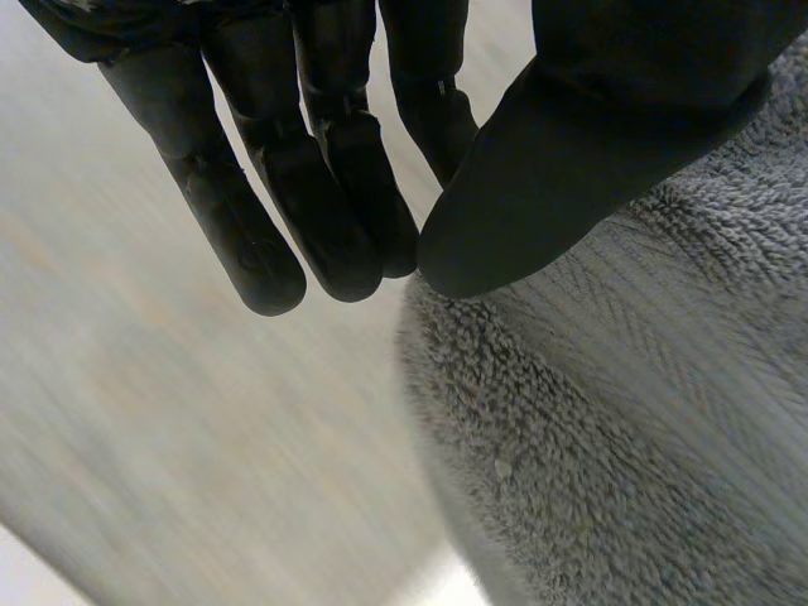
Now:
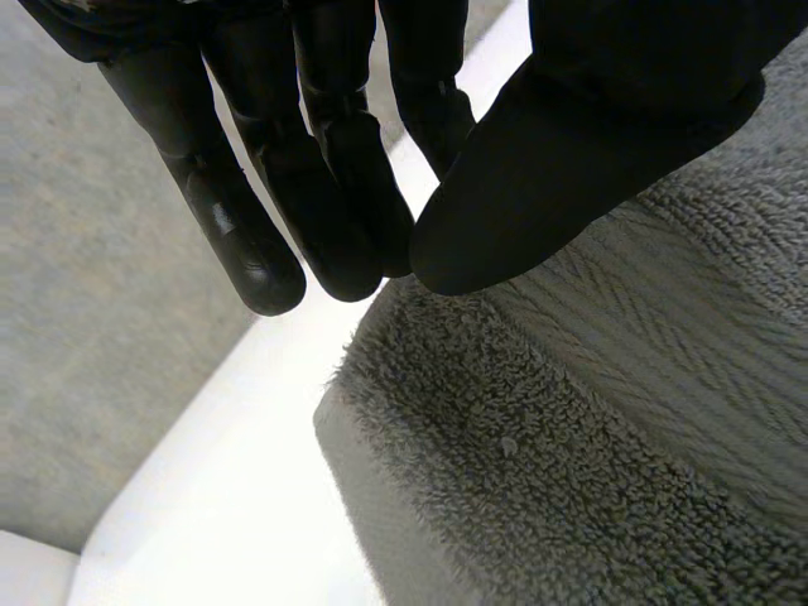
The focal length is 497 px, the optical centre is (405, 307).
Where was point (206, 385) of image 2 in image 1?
[398, 584]
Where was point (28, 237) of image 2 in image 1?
[286, 438]
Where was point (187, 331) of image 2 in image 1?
[389, 529]
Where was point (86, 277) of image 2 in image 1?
[320, 473]
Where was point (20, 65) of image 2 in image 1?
[309, 311]
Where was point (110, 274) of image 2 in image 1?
[338, 472]
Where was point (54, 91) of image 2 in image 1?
[326, 329]
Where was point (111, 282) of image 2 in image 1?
[337, 479]
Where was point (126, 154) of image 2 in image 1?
[367, 376]
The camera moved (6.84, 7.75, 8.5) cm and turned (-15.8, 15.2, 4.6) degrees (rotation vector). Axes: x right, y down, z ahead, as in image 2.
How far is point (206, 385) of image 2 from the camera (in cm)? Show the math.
In image 1: (398, 584)
Lens distortion: small
Corrected for the turn = (398, 584) rotated by (15.8, -15.2, -4.6) degrees = (286, 435)
Disparity in x = 286 - 206 = 80 px
Pixels from centre = 286 - 405 = -119 px
Depth = (focal length * move right - pixels from centre * move ahead) / disparity = (497 * 6.84 - (-119) * 8.5) / 80 = (3399.48 - (-1011.5)) / 80 = 4410.98 / 80 = 55.1 cm
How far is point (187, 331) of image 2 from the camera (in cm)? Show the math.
In image 1: (389, 529)
Lens distortion: small
Corrected for the turn = (389, 529) rotated by (15.8, -15.2, -4.6) degrees = (271, 390)
Disparity in x = 271 - 187 = 84 px
Pixels from centre = 271 - 405 = -134 px
Depth = (focal length * move right - pixels from centre * move ahead) / disparity = (497 * 6.84 - (-134) * 8.5) / 84 = (3399.48 - (-1139)) / 84 = 4538.48 / 84 = 54.0 cm
